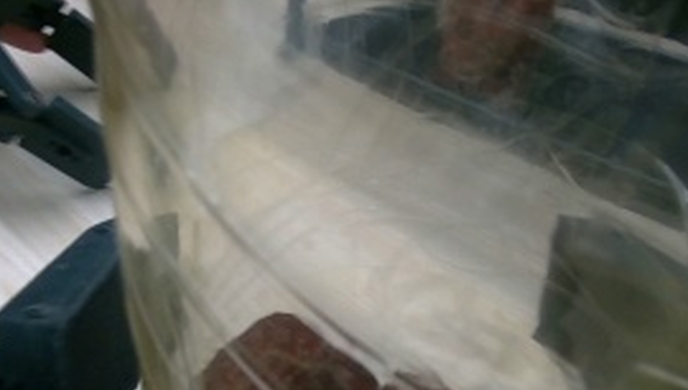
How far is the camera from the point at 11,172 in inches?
8.94

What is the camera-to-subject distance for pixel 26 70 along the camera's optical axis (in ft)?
0.981

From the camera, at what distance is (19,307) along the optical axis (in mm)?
63

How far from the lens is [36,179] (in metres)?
0.225

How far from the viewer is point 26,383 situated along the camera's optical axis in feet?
0.200

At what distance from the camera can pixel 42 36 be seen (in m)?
0.266

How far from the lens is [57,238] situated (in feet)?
0.654

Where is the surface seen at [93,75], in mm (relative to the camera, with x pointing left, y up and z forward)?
(135, 64, 289)

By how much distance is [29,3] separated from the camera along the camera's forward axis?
24.9 cm

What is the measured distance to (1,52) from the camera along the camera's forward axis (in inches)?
7.30
